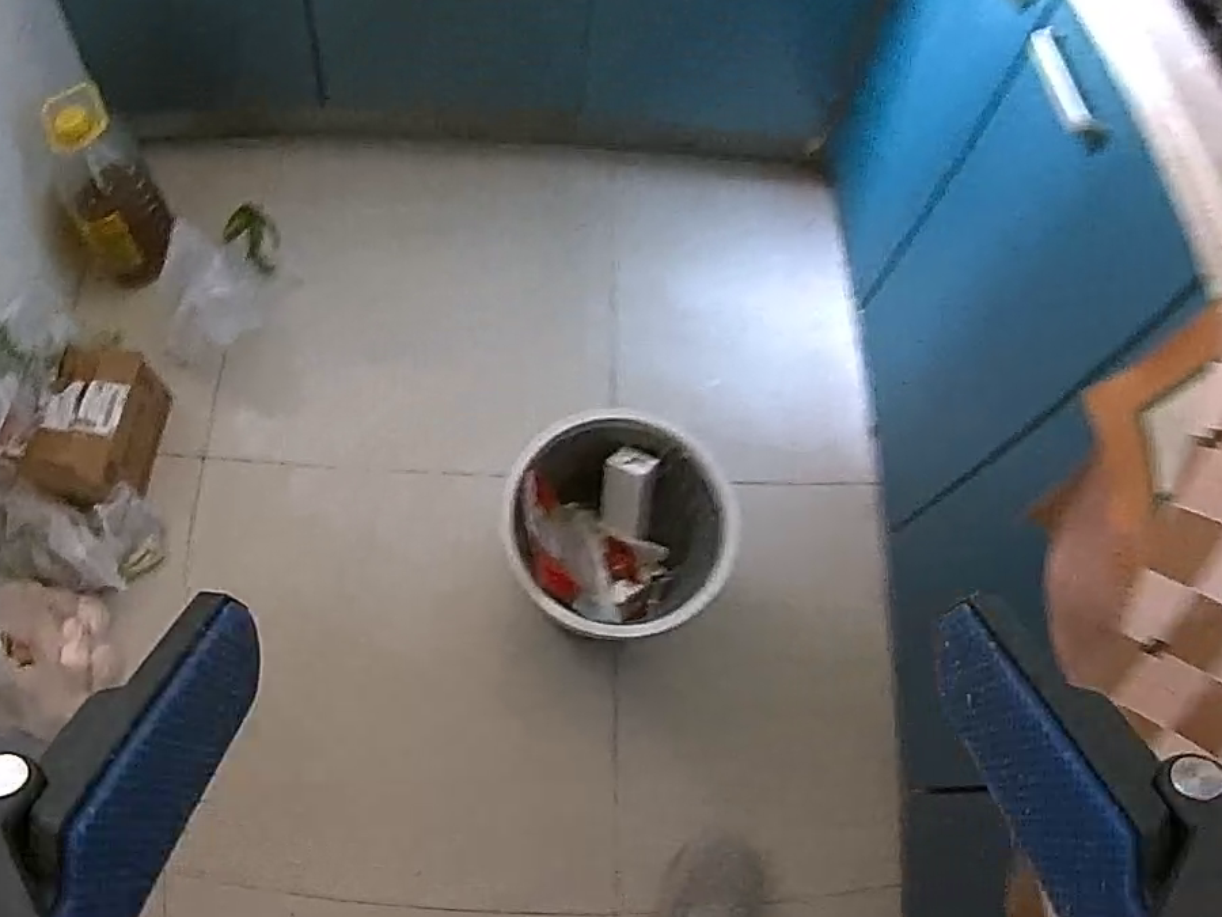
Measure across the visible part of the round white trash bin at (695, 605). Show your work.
Physical size ≈ 23.9 cm
Opposite edges: (510, 555), (730, 495)
Size in pixels = √((730 − 510)² + (555 − 495)²) = 228 px
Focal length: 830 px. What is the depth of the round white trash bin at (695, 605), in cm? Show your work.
Distance from the camera = focal length × physical size / size in pixels = 830 × 23.9 / 228 = 87.0 cm
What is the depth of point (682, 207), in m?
1.34
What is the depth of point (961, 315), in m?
0.84
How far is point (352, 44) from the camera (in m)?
1.14
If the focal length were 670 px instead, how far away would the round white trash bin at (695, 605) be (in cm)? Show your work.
Distance from the camera = focal length × physical size / size in pixels = 670 × 23.9 / 228 = 70.2 cm
